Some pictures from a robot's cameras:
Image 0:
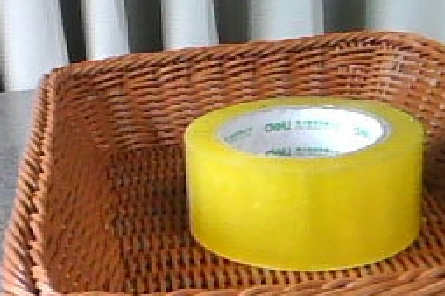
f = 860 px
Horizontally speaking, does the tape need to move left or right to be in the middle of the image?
Left

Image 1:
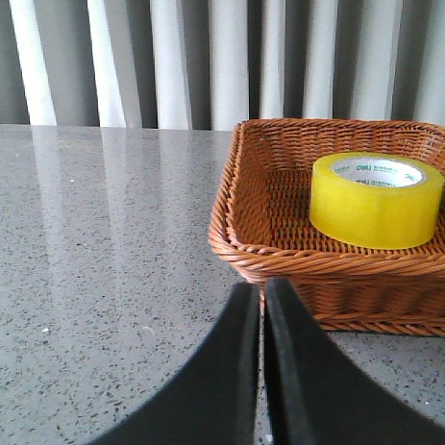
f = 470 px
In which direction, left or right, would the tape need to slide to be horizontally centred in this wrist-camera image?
Left

